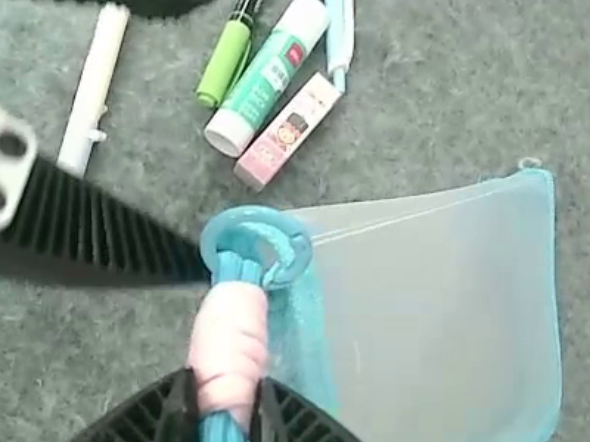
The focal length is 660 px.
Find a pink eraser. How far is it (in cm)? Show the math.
Position in the image: (275, 146)
Opposite edges: (245, 180), (329, 84)
Size in pixels = sqrt((329 - 245)^2 + (180 - 84)^2) = 128 px
Actual size: about 6.1 cm
Depth = focal length * actual size / size in pixels = 660 * 6.1 / 128 = 31.5 cm
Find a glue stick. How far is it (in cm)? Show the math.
Position in the image: (242, 114)
Opposite edges: (217, 150), (319, 0)
Size in pixels = sqrt((319 - 217)^2 + (150 - 0)^2) = 181 px
Actual size: about 8.6 cm
Depth = focal length * actual size / size in pixels = 660 * 8.6 / 181 = 31.4 cm
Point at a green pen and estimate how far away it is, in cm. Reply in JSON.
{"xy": [232, 50], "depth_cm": 30.4}
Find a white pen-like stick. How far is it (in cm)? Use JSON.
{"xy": [81, 134], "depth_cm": 28.9}
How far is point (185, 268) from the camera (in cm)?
15.4
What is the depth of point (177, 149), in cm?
30.4
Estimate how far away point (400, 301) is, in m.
0.278
